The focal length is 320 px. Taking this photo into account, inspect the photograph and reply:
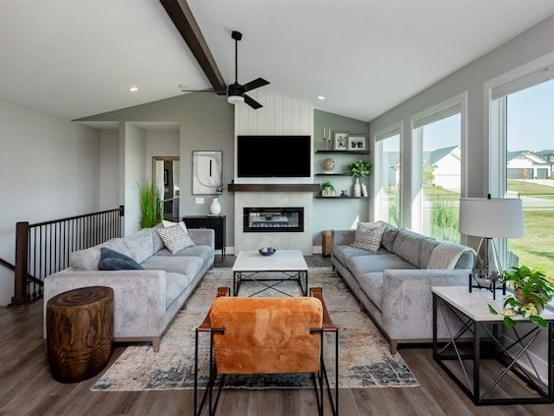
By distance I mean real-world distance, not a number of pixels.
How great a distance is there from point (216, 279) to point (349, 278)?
199 centimetres

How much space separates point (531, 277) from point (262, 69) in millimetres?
4417

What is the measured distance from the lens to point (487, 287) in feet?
7.84

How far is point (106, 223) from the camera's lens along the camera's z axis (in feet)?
21.6

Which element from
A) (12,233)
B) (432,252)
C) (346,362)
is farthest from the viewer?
(12,233)

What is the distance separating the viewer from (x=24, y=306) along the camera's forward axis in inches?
153

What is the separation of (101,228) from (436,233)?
6076 millimetres

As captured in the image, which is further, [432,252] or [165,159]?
[165,159]

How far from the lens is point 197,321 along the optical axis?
10.9ft

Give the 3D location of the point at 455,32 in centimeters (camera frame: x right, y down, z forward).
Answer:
(158, -155, 277)

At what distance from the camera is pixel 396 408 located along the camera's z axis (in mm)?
1963

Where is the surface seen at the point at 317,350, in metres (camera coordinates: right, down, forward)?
(0.24, 0.84, 1.88)

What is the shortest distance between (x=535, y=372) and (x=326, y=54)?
3.72 metres

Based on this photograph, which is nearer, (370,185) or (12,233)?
(12,233)

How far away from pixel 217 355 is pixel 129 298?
1.18m

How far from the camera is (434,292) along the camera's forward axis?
2521mm

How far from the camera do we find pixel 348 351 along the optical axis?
2647 mm

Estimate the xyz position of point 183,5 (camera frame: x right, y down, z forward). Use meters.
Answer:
(-0.94, -2.05, 3.29)

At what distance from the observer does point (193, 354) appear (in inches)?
105

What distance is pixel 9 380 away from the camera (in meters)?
2.38

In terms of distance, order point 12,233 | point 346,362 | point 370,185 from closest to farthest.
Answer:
point 346,362
point 12,233
point 370,185

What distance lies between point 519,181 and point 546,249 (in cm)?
62

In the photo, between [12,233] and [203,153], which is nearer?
[12,233]
